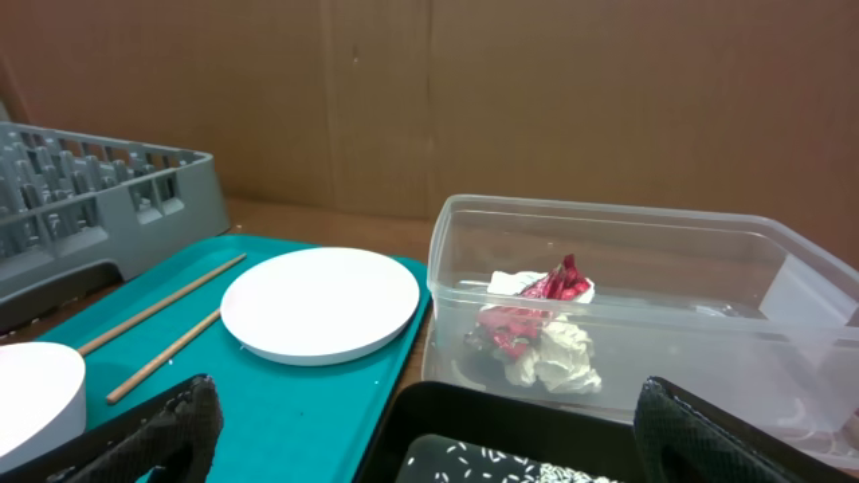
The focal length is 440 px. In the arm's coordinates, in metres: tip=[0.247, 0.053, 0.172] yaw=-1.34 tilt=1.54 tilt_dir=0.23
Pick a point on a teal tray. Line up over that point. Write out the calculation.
Teal tray: pixel (302, 411)
Going straight down, the gripper lands: below the image
Gap right in the image ≈ -0.086 m
Gap up in the image ≈ 0.160 m
Image right, in the arm's axes = (cos(yaw), sin(yaw)) = (cos(-1.34), sin(-1.34)) = (0.229, -0.973)
Image up, in the arm's axes = (-sin(yaw), cos(yaw)) = (0.973, 0.229)
Move = gap right × image right + gap up × image up = -0.086 × (0.229, -0.973) + 0.160 × (0.973, 0.229) = (0.136, 0.120) m
Target = tip + move = (0.247, 0.053) + (0.136, 0.120) = (0.383, 0.173) m
Distance to move = √(0.136² + 0.120²) = 0.181 m
Lined up before moving (within 0.02 m)? 0.181 ≥ 0.02, so no
